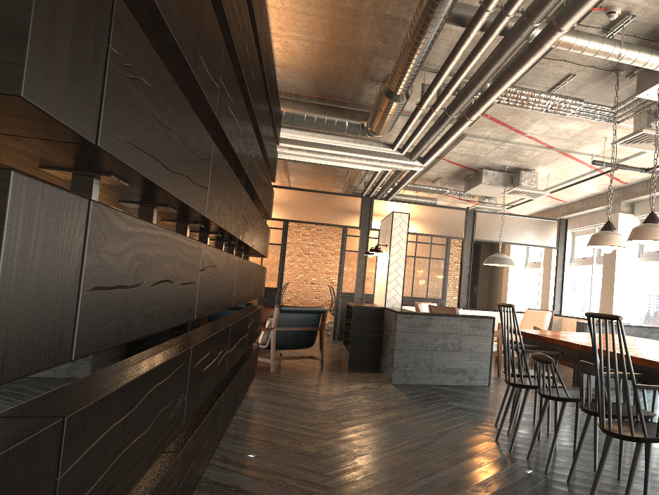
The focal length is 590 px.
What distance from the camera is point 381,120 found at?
604 centimetres

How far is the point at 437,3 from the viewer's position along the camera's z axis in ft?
11.5

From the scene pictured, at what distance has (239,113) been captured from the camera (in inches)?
122

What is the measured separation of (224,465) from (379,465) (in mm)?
873

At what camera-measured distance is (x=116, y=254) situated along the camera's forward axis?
1400mm

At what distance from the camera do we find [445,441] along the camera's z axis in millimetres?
4190

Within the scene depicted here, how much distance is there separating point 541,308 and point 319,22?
9.25 meters

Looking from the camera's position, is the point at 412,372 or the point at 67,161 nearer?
the point at 67,161

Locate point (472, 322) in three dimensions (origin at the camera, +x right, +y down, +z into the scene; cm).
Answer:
(165, 89, 677)

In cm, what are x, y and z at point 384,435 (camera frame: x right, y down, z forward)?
(40, 138, 436)

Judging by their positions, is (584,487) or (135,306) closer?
(135,306)

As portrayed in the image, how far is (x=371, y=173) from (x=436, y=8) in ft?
23.7

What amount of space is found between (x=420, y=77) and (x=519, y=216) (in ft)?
20.6

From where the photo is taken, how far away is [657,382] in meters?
2.81

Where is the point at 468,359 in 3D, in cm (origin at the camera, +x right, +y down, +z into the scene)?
(159, 132, 675)

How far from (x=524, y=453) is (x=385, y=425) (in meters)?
1.21

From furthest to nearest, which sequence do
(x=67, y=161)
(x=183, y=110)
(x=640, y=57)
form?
(x=640, y=57) > (x=183, y=110) > (x=67, y=161)

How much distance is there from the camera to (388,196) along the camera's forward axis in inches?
424

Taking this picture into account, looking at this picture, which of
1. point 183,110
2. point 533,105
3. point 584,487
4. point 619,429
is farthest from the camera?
point 533,105

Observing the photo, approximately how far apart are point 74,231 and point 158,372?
82 cm

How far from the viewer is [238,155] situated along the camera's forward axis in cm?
323

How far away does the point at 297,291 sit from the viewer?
15.7 meters

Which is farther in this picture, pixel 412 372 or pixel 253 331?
pixel 412 372
